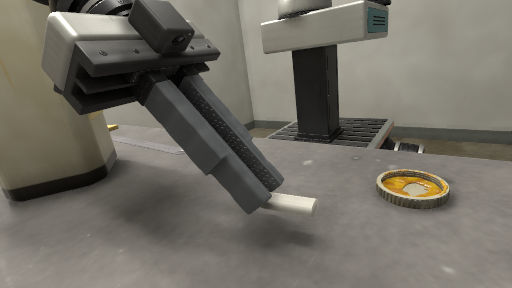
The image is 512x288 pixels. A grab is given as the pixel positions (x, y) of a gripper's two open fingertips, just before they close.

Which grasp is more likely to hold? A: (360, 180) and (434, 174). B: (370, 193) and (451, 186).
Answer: B

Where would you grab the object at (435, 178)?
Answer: [[365, 184], [464, 197]]

